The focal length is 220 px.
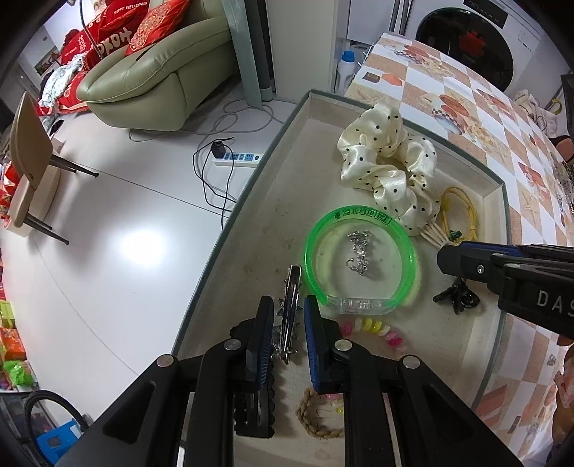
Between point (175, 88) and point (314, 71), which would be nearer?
point (175, 88)

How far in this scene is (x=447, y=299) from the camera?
0.14 meters

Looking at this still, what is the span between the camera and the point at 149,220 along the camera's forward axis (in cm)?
80.1

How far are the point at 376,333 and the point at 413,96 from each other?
283 mm

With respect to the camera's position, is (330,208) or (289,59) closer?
(330,208)

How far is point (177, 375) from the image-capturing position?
2.48 inches

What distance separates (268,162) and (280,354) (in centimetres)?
12.8

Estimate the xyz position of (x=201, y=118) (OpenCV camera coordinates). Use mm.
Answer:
(-453, -655, 937)

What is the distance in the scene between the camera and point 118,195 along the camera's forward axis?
0.85 m

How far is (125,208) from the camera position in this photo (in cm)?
82.7

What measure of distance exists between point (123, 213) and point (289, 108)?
93.9 centimetres

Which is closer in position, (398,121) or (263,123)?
(398,121)

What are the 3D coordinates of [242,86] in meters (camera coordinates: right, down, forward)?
(-0.265, -0.891, 0.987)

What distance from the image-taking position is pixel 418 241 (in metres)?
0.15

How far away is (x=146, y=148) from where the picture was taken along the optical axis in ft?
3.00

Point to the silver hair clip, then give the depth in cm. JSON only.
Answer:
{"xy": [288, 309], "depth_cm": 13.2}

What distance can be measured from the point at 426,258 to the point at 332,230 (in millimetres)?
78

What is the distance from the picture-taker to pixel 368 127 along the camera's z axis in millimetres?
133
